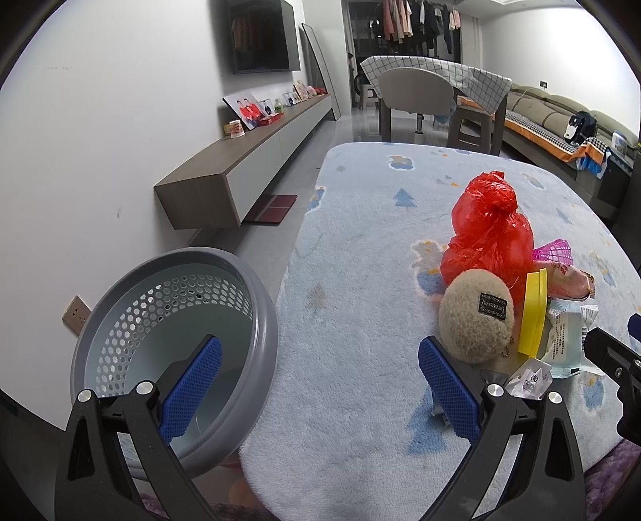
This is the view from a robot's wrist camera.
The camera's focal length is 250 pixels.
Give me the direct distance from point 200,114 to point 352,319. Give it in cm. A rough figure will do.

Approximately 118 centimetres.

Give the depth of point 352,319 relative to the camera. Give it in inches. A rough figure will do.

I'd say 8 inches.

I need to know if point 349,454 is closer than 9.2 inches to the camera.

yes

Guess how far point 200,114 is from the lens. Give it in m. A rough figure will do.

Roughly 0.88 metres from the viewpoint.

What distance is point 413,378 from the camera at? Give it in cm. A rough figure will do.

About 16 centimetres.

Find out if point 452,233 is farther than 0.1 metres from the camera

yes

